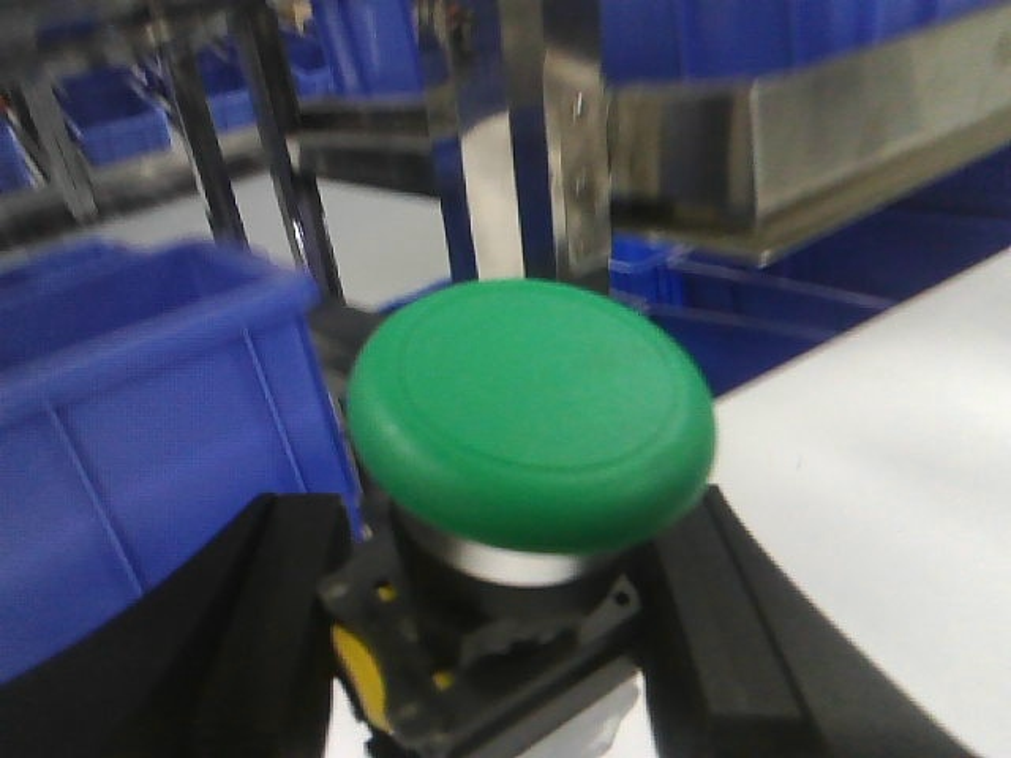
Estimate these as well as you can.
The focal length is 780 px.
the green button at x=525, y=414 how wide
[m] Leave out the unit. 0.037
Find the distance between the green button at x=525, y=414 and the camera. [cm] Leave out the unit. 7.5
